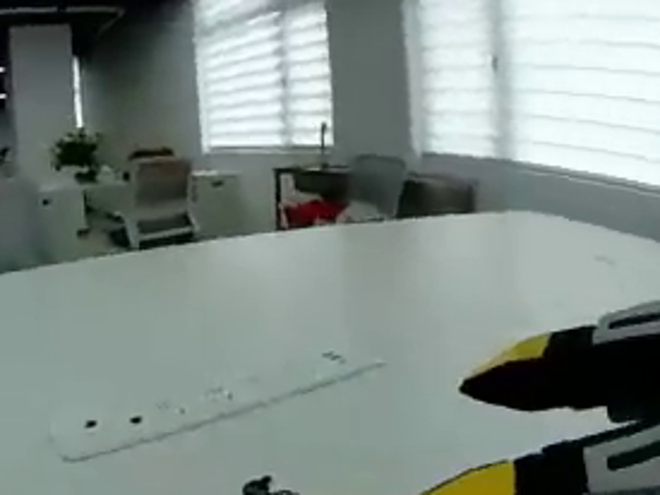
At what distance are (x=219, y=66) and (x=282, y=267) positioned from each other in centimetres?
394.8

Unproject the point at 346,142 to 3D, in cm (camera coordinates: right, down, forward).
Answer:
(13.4, -68.7, 334.8)

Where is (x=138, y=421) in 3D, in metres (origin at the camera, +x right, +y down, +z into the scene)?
(-0.136, 0.126, 0.332)

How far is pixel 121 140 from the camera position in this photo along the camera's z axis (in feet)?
17.985

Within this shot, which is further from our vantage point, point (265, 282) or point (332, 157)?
point (332, 157)

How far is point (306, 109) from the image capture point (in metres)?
3.613

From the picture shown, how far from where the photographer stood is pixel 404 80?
115.08 inches

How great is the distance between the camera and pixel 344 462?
0.306 m

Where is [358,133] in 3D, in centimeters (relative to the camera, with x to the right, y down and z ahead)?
(21.2, -73.4, 326.3)

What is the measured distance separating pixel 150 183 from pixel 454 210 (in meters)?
1.875

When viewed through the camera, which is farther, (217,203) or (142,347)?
(217,203)

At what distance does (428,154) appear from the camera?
9.435 feet

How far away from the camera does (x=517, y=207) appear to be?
8.167 ft

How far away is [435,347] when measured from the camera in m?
0.506

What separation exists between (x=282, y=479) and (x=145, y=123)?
18.536 ft

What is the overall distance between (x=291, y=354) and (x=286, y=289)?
222 millimetres

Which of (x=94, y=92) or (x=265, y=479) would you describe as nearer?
(x=265, y=479)

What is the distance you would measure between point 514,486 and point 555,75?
255.2 centimetres

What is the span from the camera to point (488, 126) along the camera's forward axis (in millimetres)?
2581

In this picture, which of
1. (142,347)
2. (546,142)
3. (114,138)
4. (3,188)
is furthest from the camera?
(114,138)

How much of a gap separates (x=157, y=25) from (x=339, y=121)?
112.24 inches

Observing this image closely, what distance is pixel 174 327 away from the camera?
20.71 inches

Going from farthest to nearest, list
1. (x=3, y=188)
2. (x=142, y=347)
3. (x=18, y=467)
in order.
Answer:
(x=3, y=188)
(x=142, y=347)
(x=18, y=467)
